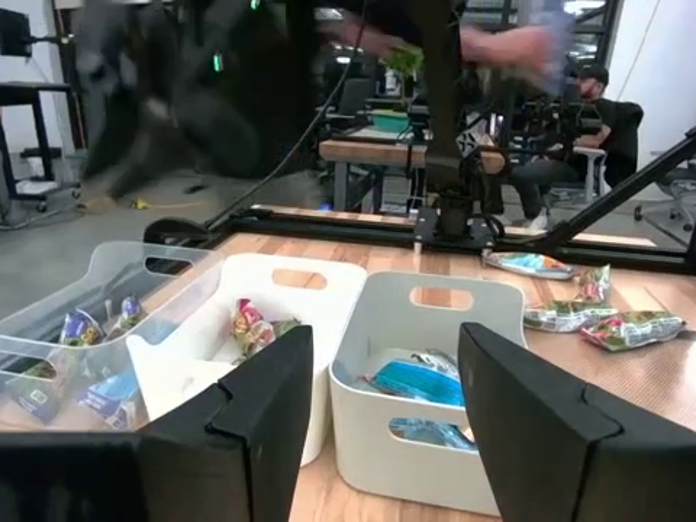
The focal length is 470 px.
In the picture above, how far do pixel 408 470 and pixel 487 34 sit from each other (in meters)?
0.517

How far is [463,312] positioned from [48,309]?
1.210ft

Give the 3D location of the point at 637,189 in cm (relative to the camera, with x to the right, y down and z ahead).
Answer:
(40.9, -10.1, 66.0)

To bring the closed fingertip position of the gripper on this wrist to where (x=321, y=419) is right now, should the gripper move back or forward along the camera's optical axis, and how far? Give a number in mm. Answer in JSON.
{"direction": "forward", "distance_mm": 192}

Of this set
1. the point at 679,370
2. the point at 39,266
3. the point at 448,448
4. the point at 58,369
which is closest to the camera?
the point at 448,448

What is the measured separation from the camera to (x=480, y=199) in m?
0.705

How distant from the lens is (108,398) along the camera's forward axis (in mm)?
313

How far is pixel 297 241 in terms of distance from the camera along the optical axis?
2.458ft

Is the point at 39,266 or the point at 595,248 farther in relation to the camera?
the point at 39,266

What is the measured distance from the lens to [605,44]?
345.8 cm

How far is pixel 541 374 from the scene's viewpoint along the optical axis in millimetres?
78

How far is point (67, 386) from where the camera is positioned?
31.0cm

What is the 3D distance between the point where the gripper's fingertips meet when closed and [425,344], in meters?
0.347

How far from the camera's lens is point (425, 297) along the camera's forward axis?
49.1 centimetres

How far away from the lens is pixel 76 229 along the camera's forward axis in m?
3.172

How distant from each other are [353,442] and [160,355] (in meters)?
0.131

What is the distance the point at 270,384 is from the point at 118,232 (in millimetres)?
3460

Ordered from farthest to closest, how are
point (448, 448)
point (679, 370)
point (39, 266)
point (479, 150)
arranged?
point (39, 266) → point (479, 150) → point (679, 370) → point (448, 448)

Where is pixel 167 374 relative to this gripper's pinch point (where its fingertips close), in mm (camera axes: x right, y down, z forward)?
(-124, 51, 185)

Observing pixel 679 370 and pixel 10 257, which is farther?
pixel 10 257

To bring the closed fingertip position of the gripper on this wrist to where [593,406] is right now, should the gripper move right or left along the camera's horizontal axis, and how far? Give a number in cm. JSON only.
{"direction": "right", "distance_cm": 2.5}

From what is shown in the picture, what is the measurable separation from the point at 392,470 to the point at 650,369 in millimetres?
308

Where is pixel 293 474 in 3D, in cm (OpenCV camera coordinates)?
(-1.0, 4.0, 8.6)

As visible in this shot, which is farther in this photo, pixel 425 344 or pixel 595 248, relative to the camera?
pixel 595 248

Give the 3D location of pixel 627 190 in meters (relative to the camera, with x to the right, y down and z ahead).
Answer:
(0.396, -0.100, 0.664)

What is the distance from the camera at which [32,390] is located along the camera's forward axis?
31.7 centimetres

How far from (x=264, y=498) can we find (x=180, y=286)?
0.500m
